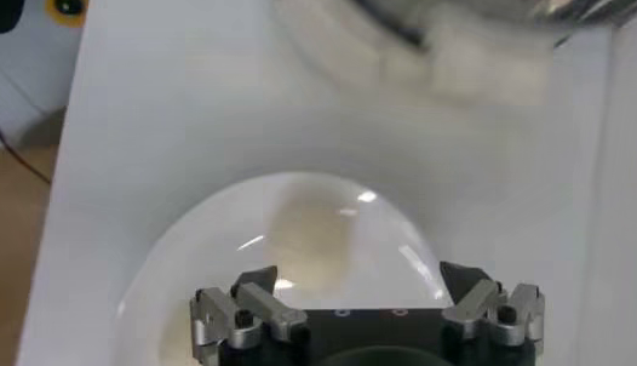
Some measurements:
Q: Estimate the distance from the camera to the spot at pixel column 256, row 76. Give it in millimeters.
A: The spot at pixel column 256, row 76 sits 388 millimetres from the camera.
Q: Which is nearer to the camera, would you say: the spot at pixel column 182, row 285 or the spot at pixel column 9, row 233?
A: From the camera's viewpoint, the closer of the spot at pixel column 182, row 285 and the spot at pixel column 9, row 233 is the spot at pixel column 182, row 285.
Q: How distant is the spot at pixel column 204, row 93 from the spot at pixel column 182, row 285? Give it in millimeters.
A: Straight-line distance, the spot at pixel column 182, row 285 to the spot at pixel column 204, row 93: 174 millimetres.
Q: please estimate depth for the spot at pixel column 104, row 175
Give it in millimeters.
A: The camera is separated from the spot at pixel column 104, row 175 by 357 millimetres.
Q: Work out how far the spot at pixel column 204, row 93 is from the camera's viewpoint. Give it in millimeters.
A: The distance from the camera to the spot at pixel column 204, row 93 is 376 millimetres.
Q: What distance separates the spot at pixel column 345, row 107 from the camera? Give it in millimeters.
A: Relative to the camera, the spot at pixel column 345, row 107 sits at a depth of 409 millimetres.
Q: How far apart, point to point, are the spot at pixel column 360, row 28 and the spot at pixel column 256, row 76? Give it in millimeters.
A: The segment joining the spot at pixel column 360, row 28 and the spot at pixel column 256, row 76 has a length of 143 millimetres.
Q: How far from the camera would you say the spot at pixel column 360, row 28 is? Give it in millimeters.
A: The spot at pixel column 360, row 28 appears at a camera distance of 276 millimetres.
